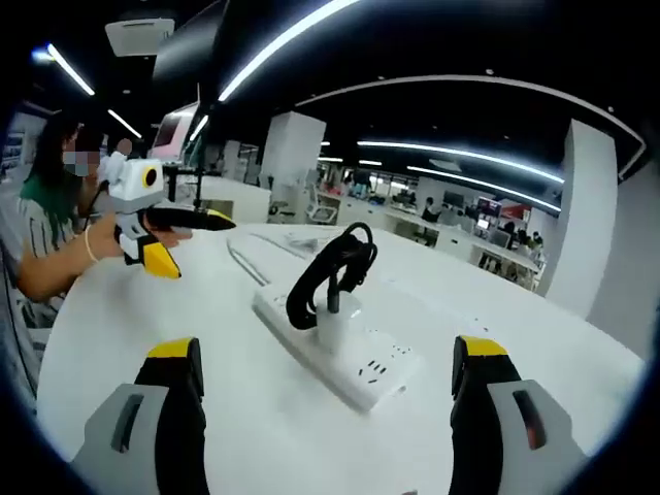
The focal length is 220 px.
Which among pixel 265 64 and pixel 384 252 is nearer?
pixel 384 252

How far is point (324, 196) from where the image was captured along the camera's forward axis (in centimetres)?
355.8

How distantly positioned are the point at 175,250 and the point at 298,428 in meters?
0.418

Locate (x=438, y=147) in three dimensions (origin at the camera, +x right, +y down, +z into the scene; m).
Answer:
(2.432, -2.175, 4.020)

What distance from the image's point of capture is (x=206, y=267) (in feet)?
1.142

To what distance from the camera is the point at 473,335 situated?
0.280 metres

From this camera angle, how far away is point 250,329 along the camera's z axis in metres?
0.231

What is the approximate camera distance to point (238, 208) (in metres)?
2.026

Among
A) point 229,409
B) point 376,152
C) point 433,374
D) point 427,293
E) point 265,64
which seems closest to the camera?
point 229,409

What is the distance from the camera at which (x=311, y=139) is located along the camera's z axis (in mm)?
4560

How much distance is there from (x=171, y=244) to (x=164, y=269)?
0.473 ft

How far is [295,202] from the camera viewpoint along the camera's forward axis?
4064 millimetres

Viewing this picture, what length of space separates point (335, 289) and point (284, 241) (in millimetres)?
423

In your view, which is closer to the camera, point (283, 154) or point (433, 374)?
point (433, 374)

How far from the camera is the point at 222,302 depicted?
0.265 m

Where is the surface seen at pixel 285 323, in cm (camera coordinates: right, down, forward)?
(-4.8, 8.5, 22.7)

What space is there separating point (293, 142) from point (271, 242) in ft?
14.690
